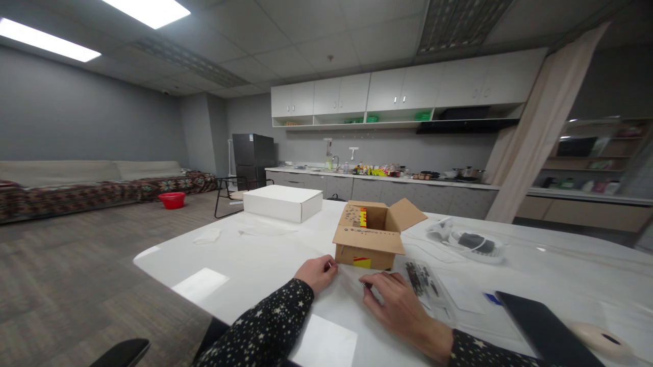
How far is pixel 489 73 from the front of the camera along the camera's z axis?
161.1 cm

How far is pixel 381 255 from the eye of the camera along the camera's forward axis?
1.380ft

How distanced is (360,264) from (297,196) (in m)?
0.438

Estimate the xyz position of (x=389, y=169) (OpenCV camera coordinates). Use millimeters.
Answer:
(969, -337, 2463)

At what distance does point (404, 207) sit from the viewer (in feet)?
1.575

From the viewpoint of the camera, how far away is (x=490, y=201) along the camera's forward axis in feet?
6.787

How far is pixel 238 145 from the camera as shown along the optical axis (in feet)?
10.045

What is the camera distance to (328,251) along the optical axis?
54.4cm

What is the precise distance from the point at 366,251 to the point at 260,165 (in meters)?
2.884

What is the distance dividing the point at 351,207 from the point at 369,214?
0.093 metres

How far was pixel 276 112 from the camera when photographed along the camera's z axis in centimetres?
276.5

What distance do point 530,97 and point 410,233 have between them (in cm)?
229.8

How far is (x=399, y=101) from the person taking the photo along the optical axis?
2015mm

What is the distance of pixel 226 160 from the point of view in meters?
3.930

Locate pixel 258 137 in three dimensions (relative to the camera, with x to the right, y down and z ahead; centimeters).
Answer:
(-118.2, -112.5, 279.9)

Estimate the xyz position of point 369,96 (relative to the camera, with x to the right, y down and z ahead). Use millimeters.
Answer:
(575, -1581, 2125)
